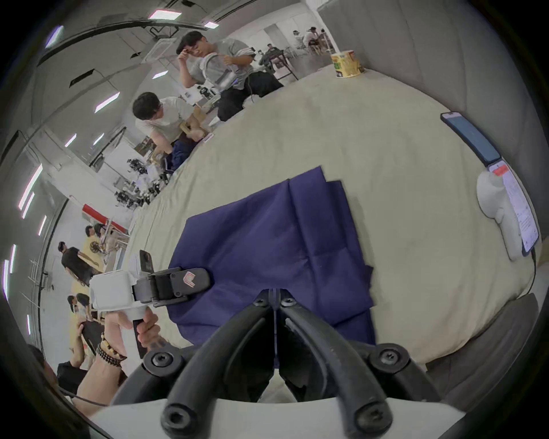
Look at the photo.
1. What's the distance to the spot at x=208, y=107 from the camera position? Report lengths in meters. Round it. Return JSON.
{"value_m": 5.73}
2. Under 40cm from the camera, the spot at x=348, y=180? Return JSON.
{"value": true}
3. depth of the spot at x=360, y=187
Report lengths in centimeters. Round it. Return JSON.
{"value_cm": 22}
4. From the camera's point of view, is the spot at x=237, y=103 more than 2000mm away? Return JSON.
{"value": false}
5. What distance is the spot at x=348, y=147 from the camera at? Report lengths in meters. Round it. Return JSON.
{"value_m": 0.27}
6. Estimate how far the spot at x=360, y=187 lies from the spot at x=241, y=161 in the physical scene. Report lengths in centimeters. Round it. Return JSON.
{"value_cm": 34}
